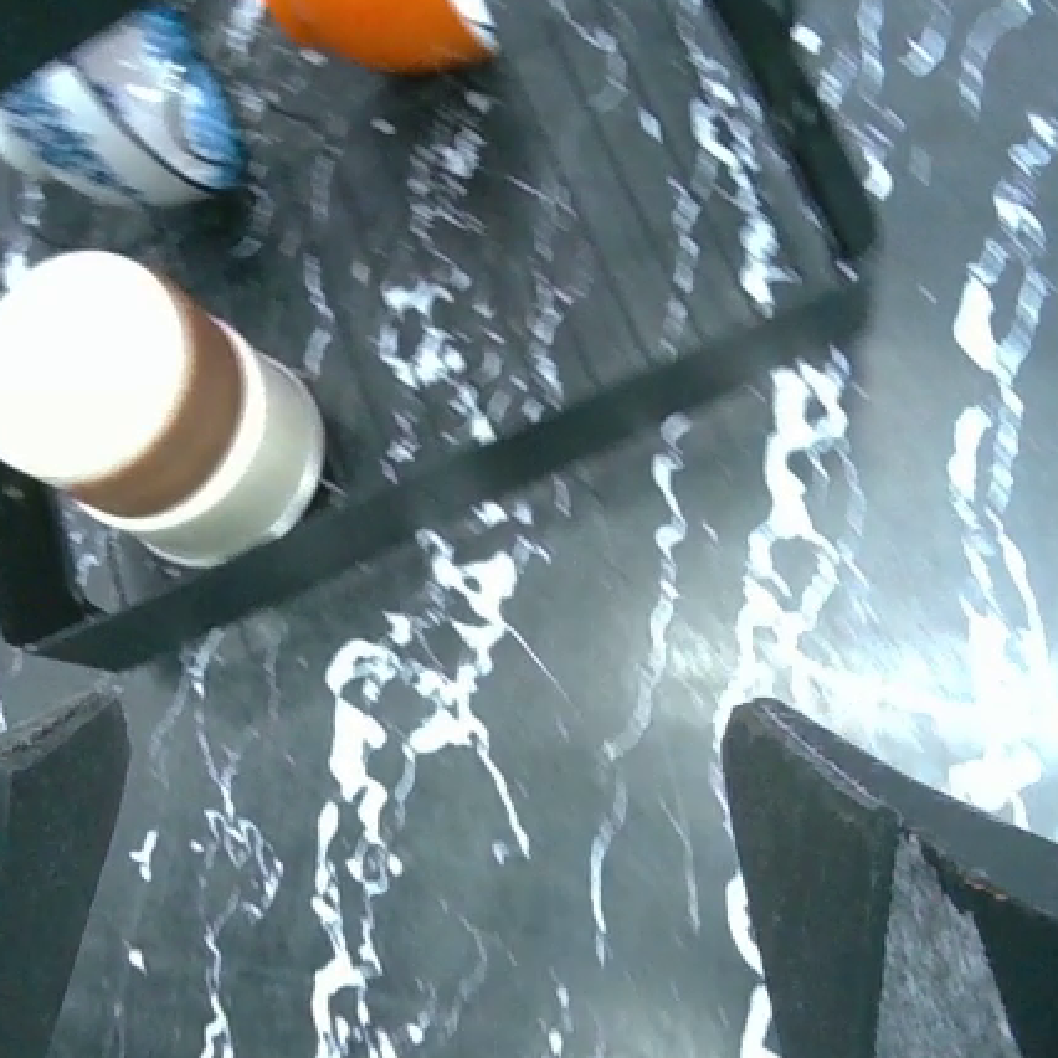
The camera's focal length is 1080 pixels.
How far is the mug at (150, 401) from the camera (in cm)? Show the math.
True size ≈ 6.3 cm
Opposite edges: (87, 507), (203, 313)
Size in pixels = √((203 - 87)² + (507 - 313)²) = 226 px
Distance = focal length · true size / size in pixels = 1080 · 6.3 / 226 = 30.1 cm
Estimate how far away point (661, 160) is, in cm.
37.5
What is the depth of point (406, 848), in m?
0.35
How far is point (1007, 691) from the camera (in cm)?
30.9
